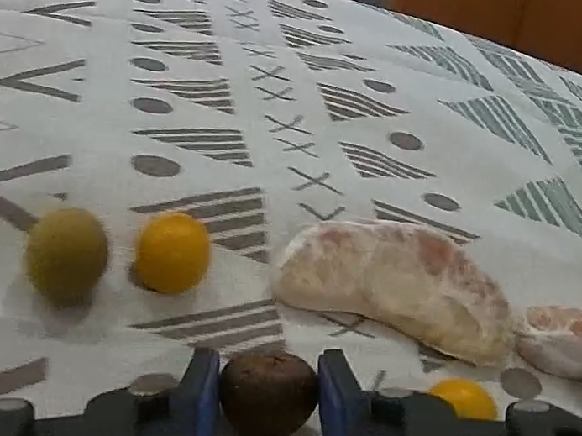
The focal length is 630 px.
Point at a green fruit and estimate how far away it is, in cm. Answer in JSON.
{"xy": [66, 256], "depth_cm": 16.8}
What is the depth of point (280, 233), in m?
0.220
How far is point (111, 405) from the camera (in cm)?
9.6
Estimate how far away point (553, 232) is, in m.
0.278
